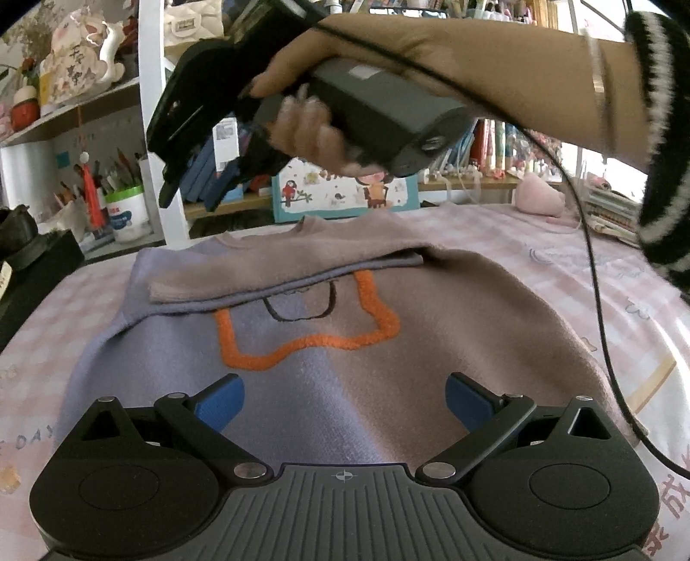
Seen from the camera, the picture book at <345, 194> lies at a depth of 20 inches.
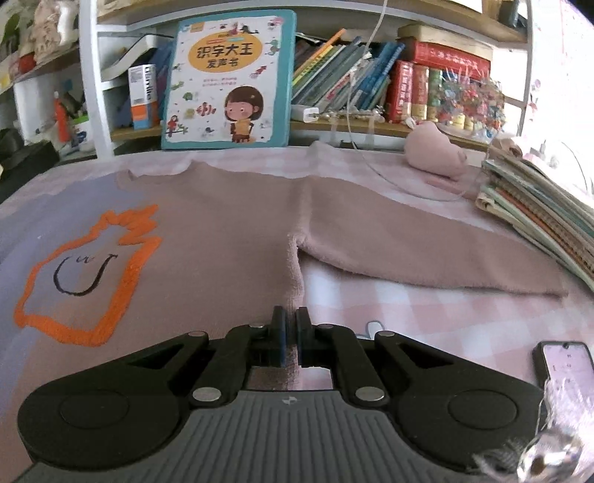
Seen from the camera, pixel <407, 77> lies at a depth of 18 inches.
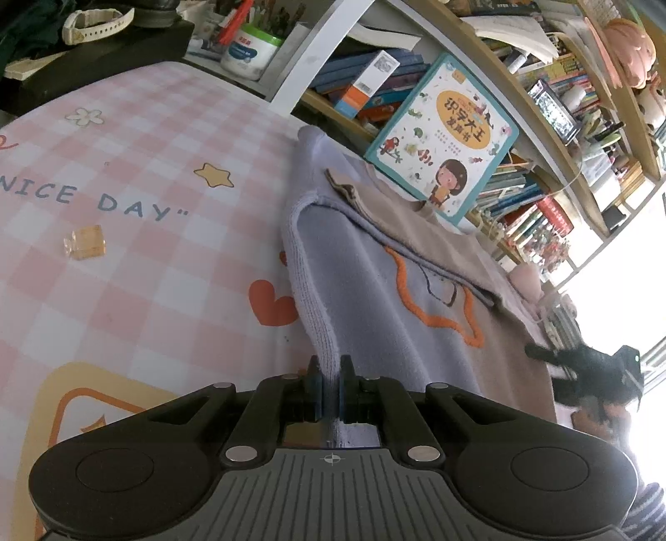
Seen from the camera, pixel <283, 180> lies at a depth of 11 inches.
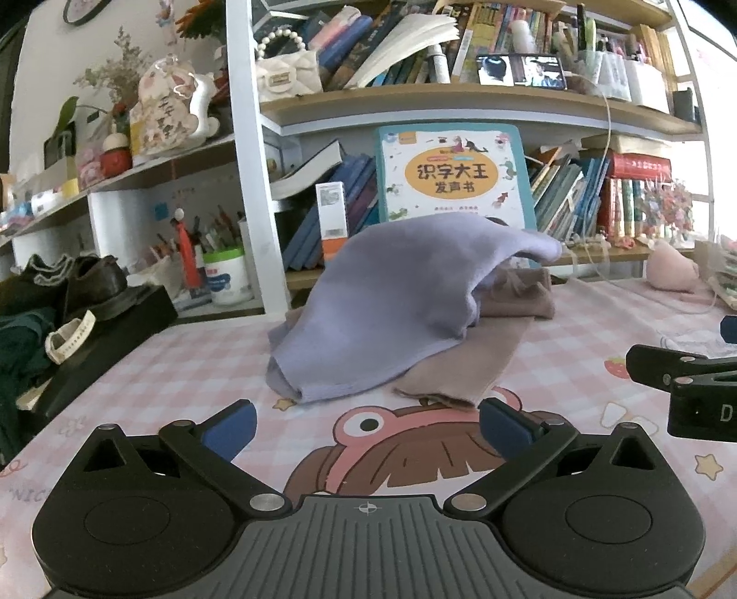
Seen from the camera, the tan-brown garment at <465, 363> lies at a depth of 12 inches.
